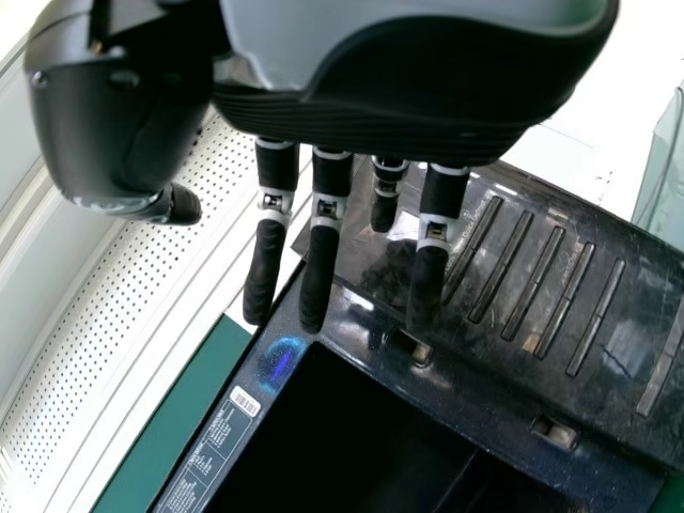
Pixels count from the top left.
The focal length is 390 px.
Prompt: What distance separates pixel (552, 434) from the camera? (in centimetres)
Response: Close to 17.1 centimetres.

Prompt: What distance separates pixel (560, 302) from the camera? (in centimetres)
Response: Close to 16.4 centimetres.

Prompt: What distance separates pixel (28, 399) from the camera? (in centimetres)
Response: Close to 62.9 centimetres.

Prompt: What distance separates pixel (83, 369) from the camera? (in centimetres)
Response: Close to 62.4 centimetres.

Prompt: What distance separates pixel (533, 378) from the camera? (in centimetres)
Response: Close to 15.8 centimetres.

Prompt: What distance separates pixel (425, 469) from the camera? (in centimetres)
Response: Close to 44.1 centimetres.

